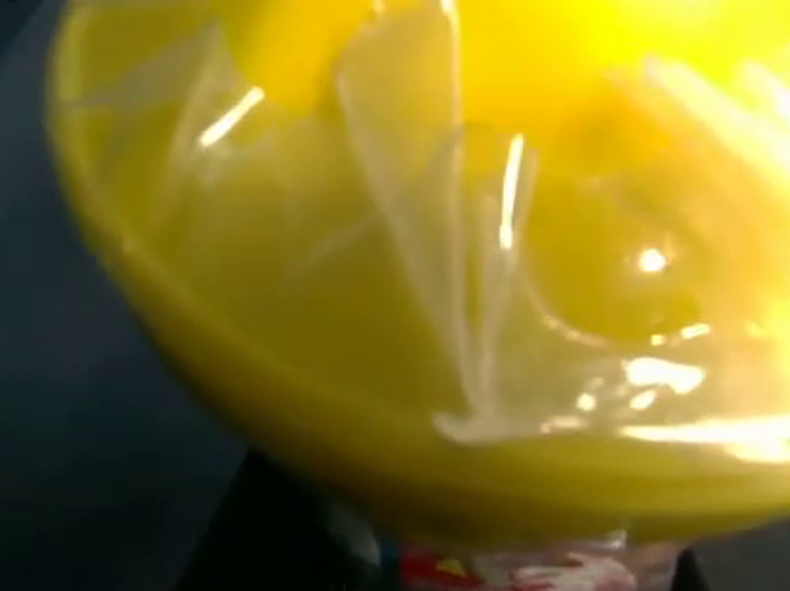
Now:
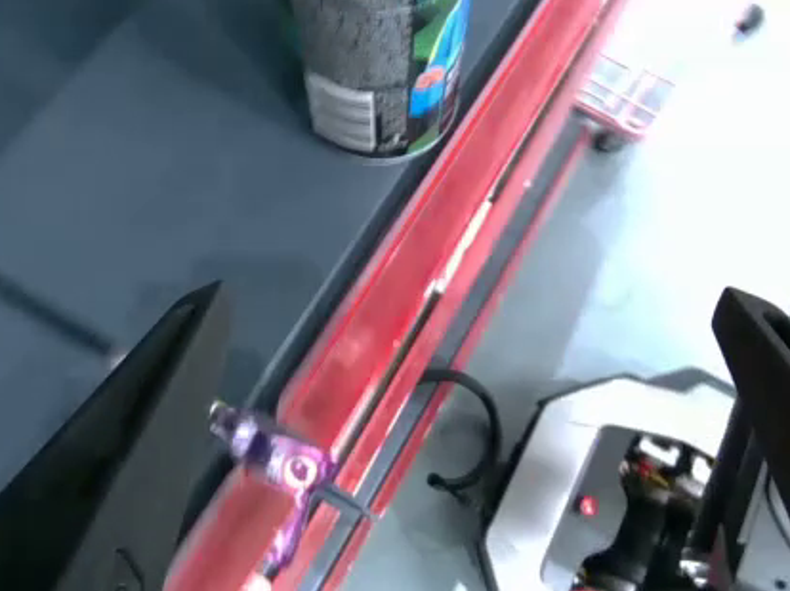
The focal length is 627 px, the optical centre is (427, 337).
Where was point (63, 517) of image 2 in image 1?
on the gripper
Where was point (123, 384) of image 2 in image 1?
on the gripper
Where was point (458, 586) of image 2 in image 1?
out of view
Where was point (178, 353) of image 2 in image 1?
on the gripper
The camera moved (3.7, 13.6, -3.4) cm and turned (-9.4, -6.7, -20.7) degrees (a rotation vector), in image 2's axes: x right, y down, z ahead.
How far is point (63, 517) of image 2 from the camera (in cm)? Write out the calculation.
In image 1: it moves with the camera, so can't triangulate
Estimated depth: about 7.3 cm
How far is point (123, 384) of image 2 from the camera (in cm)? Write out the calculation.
In image 1: it moves with the camera, so can't triangulate
Estimated depth: about 9.3 cm
